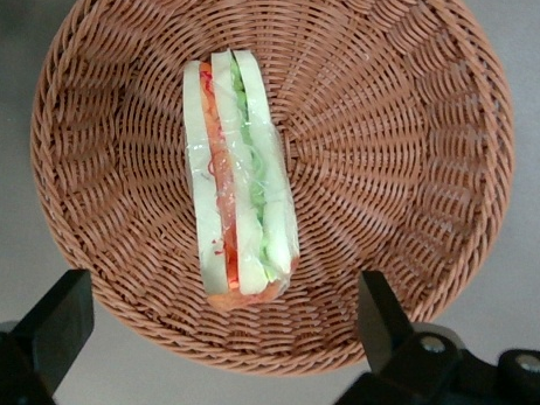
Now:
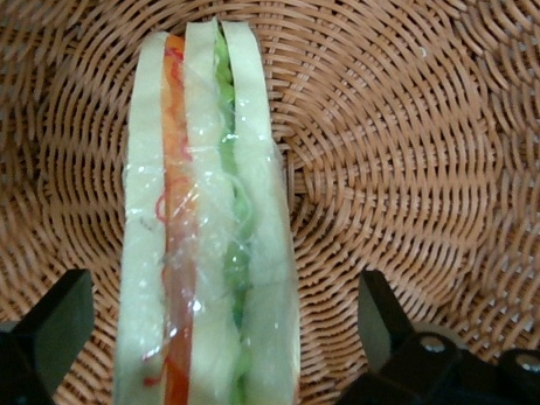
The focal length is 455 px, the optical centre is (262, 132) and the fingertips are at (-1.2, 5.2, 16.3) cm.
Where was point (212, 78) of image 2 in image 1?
[231, 89]
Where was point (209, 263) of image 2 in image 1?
[241, 192]
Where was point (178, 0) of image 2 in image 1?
[203, 38]
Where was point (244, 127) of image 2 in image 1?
[254, 117]
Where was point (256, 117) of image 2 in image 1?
[261, 110]
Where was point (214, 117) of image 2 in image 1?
[235, 113]
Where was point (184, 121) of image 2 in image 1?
[217, 117]
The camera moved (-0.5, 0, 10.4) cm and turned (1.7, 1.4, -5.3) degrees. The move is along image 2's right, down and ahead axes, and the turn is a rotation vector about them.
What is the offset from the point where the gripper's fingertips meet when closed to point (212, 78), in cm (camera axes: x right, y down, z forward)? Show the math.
Match in image 1: (231, 89)
Lens distortion: small
Without the rotation = (231, 89) rotated by (-1.7, -1.4, 5.3) degrees = (223, 99)
Shift in y = 99 - 78 = 21 px
Pixels from centre = 99 - 132 = -33 px
Depth = (focal length * move down - pixels from centre * move ahead) / shift = (455 * 0 - (-33) * 10.4) / 21 = (0 - (-343.2)) / 21 = 343.2 / 21 = 16.3 cm
Right of the camera = (x - centre x) * depth / focal length = (212 - 262) * 16.3 / 455 = -1.8 cm
Down from the camera = (y - centre y) * depth / focal length = (78 - 132) * 16.3 / 455 = -1.9 cm
From the fingertips = (right, down, depth) - fingertips = (-1.8, -1.9, 16.3) - (-1.2, 5.2, 16.3) = (-0.6, -7.1, 0.0) cm
Would the fingertips close on that exact spot? no
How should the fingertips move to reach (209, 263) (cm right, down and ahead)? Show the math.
Match in image 1: (241, 192)
Lens distortion: small
Without the rotation = (241, 192) rotated by (-1.7, -1.4, 5.3) degrees = (224, 203)
Shift in y = 203 - 263 = -60 px
Pixels from centre = 203 - 132 = 71 px
Depth = (focal length * move down - pixels from centre * move ahead) / shift = (455 * 0 - 71 * 10.4) / (-60) = (0 - 738.4) / (-60) = -738.4 / (-60) = 12.3 cm
Right of the camera = (x - centre x) * depth / focal length = (209 - 262) * 12.3 / 455 = -1.4 cm
Down from the camera = (y - centre y) * depth / focal length = (263 - 132) * 12.3 / 455 = 3.5 cm
From the fingertips = (right, down, depth) - fingertips = (-1.4, 3.5, 12.3) - (-1.2, 5.2, 16.3) = (-0.2, -1.7, -4.0) cm
Would the fingertips close on that exact spot? no
